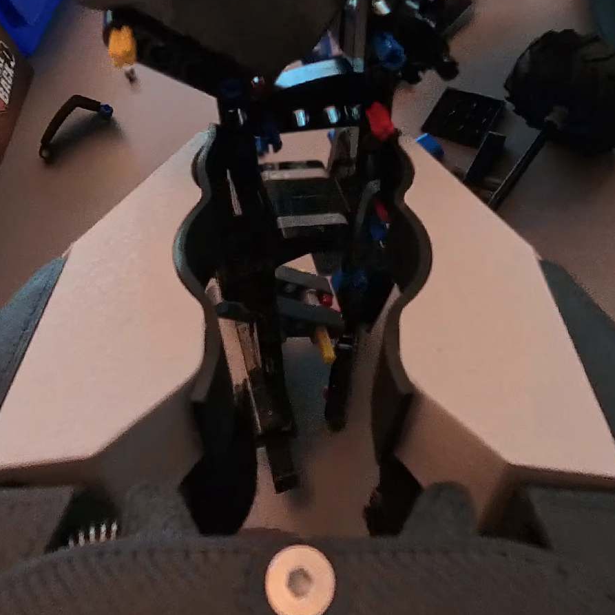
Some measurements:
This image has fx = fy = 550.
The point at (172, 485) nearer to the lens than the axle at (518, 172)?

yep

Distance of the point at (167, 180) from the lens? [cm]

I'd say 11.0 cm.

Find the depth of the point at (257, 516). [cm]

It's about 20.7 cm away.

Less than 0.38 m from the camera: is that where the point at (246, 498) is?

yep

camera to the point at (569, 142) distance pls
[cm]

Around 23.8 cm.

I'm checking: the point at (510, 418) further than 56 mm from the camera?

yep

